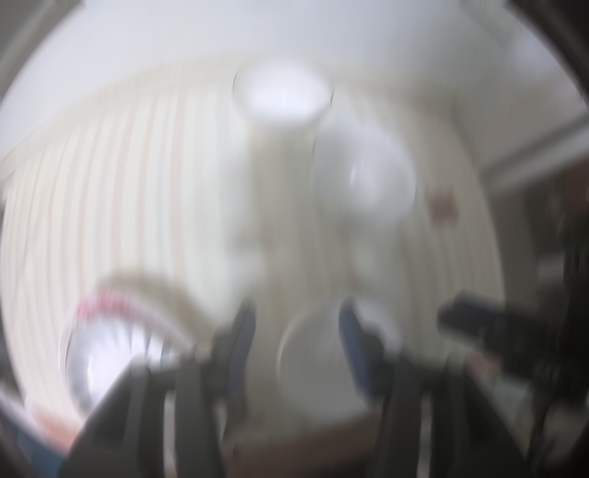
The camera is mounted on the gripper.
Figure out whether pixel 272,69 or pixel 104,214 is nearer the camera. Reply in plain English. The closer one is pixel 104,214.
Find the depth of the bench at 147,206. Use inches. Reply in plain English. I'd estimate 8.4 inches.
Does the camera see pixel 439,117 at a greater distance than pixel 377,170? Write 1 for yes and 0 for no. 1
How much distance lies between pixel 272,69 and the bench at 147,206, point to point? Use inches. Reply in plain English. About 9.8 inches apart.
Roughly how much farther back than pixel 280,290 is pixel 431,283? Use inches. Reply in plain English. Roughly 2.3 inches farther from the camera.
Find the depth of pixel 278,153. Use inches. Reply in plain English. 10.6 inches.
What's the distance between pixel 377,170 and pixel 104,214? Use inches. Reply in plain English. They're about 13.7 inches apart.
